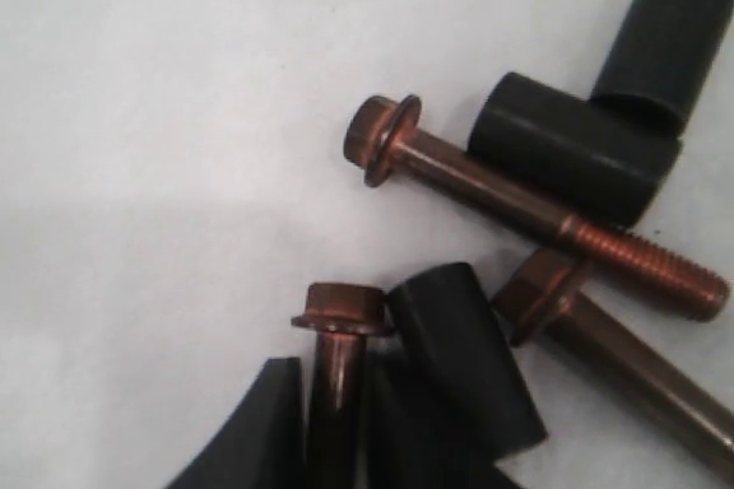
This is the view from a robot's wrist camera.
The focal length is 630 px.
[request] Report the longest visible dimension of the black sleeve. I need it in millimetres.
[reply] about 31 millimeters
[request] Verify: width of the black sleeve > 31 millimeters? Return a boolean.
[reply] false
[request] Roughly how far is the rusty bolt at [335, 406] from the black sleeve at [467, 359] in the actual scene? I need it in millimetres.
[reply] about 24 millimeters
